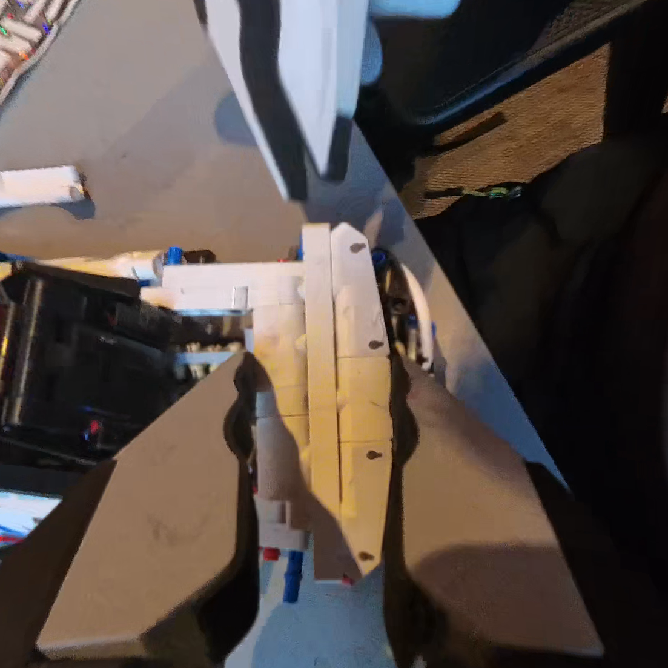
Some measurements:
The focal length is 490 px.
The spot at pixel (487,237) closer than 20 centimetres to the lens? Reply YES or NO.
NO

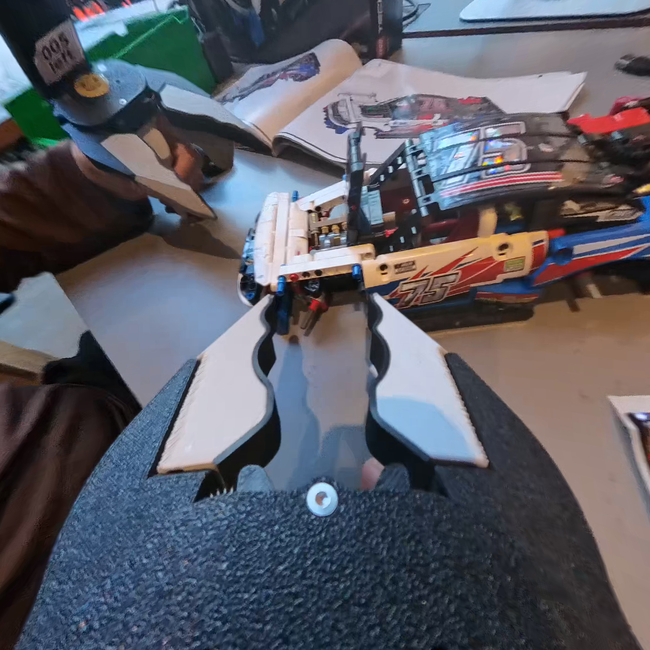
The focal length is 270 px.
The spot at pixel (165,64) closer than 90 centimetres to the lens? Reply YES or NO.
YES

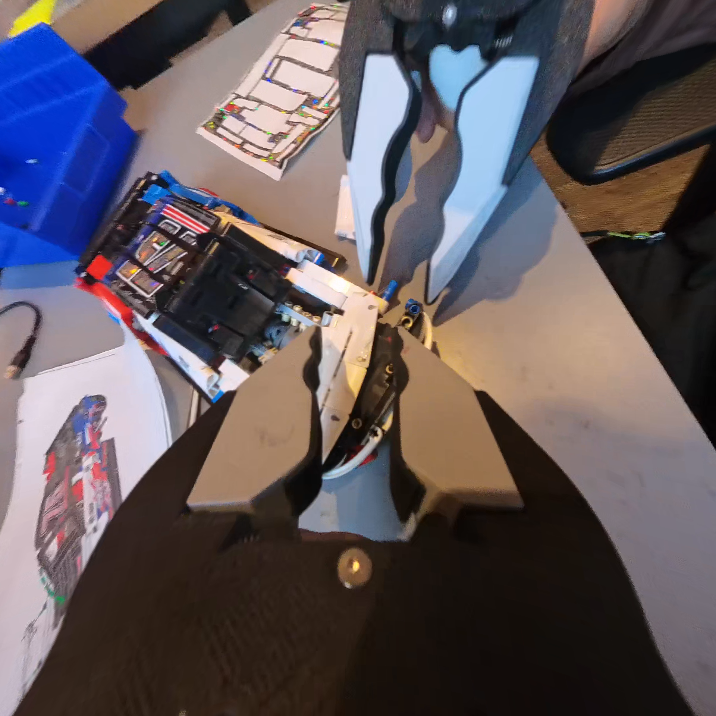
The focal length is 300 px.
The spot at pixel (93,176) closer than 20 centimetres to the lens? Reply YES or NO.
NO

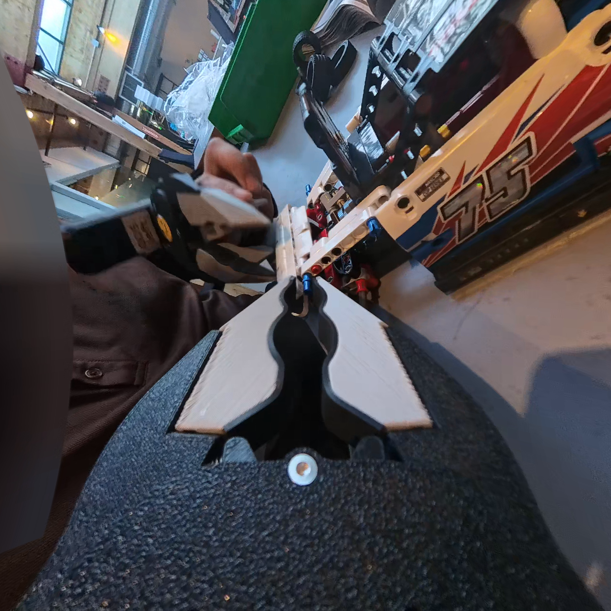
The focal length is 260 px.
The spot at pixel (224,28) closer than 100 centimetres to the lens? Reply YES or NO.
NO

